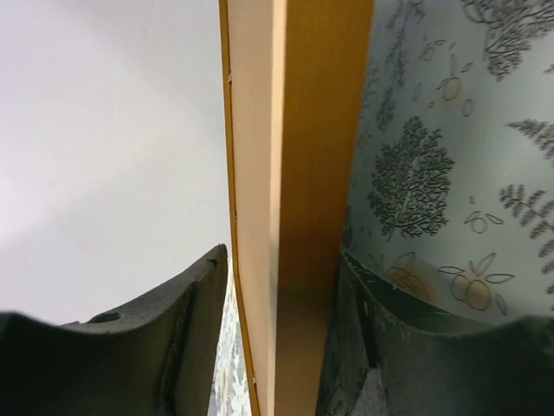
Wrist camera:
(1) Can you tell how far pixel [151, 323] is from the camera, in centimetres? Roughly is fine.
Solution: 7 cm.
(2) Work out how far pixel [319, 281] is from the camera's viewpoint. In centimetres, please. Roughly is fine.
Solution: 12 cm.
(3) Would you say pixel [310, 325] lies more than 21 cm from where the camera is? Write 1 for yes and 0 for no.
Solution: 0
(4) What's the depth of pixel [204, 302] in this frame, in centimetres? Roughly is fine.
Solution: 10 cm.
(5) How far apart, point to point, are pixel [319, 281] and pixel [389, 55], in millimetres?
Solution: 136 mm.
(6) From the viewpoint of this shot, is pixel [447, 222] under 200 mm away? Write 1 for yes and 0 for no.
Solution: 1
